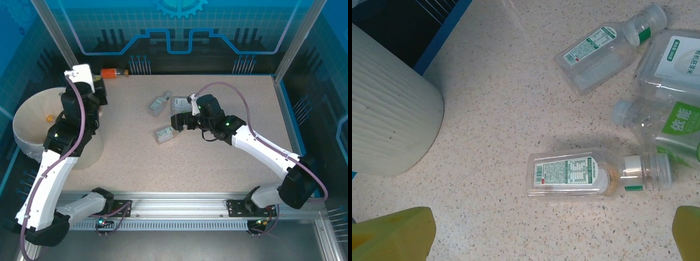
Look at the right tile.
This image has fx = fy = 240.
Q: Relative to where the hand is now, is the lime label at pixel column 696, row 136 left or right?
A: right
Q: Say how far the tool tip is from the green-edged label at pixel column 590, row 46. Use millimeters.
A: 281 mm
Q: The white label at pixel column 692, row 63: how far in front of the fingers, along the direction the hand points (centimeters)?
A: 20.9 cm
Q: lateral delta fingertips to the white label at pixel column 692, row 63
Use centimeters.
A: right 16.1 cm
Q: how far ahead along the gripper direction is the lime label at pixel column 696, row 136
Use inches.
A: 5.5 in
